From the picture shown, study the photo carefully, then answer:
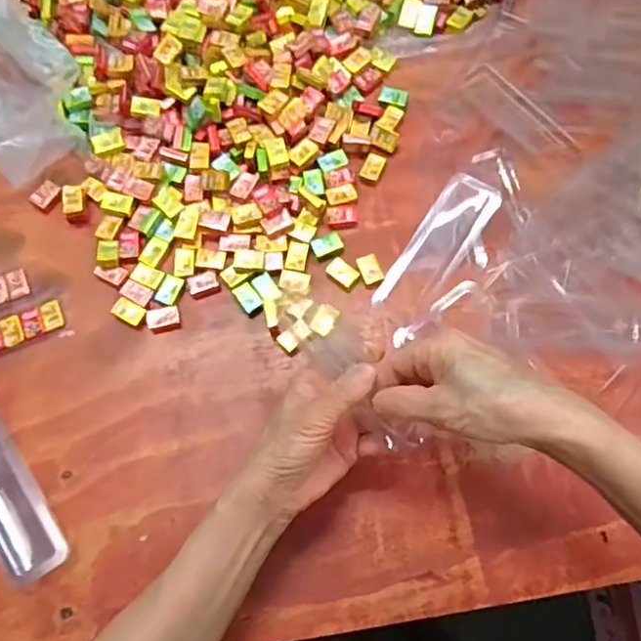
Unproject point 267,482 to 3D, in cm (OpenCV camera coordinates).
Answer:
(-3.3, 10.3, 34.0)

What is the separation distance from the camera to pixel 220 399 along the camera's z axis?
45.0 cm

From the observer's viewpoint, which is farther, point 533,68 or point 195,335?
point 533,68

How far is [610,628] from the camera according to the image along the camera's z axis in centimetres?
83.0

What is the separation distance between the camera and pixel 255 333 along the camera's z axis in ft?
1.542

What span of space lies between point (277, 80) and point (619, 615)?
0.861 meters

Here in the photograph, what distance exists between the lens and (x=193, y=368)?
461 mm

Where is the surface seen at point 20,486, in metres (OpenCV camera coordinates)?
(-0.226, 0.127, 0.417)

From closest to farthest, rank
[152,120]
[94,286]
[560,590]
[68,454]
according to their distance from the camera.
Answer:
1. [560,590]
2. [68,454]
3. [94,286]
4. [152,120]

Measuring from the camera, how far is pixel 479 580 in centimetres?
38.7

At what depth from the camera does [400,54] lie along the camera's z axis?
22.19 inches

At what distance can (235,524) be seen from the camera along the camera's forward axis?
1.111 ft

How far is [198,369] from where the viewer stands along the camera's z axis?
0.460 m

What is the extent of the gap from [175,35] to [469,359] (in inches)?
17.12

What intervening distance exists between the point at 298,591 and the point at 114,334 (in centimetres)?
25.2

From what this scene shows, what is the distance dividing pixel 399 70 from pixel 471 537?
0.423 metres

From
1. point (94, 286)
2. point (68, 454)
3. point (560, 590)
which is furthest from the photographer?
point (94, 286)

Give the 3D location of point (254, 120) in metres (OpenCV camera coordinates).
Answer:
(-0.056, -0.170, 0.521)

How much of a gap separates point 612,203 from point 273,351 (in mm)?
305

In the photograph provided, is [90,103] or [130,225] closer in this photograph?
[130,225]

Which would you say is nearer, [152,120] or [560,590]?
[560,590]

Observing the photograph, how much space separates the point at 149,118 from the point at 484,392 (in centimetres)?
39.8

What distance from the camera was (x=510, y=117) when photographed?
52.7cm
